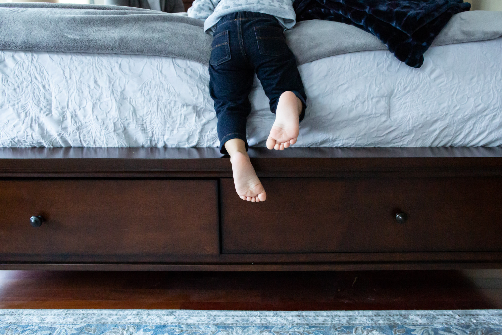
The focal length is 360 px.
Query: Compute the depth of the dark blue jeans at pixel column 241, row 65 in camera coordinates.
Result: 82.4 centimeters
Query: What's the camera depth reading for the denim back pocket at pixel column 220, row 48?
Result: 81.7 centimeters
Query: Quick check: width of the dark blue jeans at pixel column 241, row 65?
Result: 21.5 centimeters
